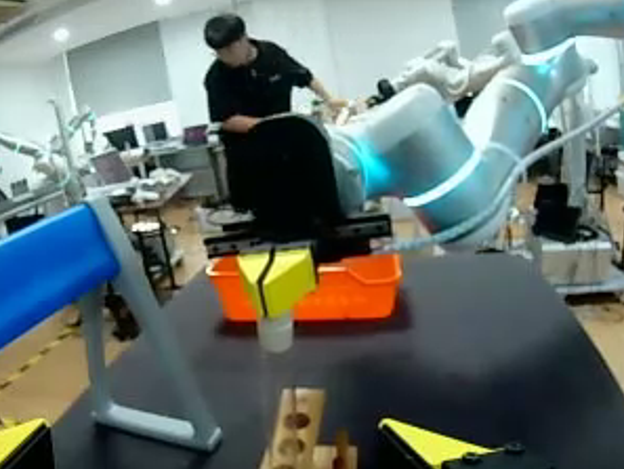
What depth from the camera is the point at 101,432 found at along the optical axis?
0.444m

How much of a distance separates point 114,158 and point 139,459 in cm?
222.0

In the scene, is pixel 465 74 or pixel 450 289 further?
pixel 465 74

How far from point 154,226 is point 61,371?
120.1cm

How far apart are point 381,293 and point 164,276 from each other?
2.532m

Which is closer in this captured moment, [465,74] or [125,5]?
[465,74]

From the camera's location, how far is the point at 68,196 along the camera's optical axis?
2.706 metres

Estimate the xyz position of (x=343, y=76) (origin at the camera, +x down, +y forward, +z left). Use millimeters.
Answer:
(-1886, 5164, -440)

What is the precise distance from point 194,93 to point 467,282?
5.356 m

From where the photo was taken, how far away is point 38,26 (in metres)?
3.660

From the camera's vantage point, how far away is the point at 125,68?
17.813 feet

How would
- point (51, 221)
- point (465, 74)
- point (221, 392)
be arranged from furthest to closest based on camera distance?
point (465, 74) → point (221, 392) → point (51, 221)

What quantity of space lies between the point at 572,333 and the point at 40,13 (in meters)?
4.935

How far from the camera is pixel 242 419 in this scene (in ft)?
1.539

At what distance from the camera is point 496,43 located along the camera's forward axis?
5.202 ft

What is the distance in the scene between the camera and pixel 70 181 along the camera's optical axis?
2667 millimetres

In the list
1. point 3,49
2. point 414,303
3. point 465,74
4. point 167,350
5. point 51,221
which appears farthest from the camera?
point 3,49

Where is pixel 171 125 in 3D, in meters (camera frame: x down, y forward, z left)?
(-1.476, 5.594, 1.815)

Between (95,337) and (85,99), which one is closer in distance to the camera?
(95,337)

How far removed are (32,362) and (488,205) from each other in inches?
94.09

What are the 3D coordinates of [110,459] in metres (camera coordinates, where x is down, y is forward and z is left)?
(0.245, 0.402, 0.208)

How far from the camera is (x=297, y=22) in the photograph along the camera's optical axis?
492.3 cm

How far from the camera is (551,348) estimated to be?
530 millimetres
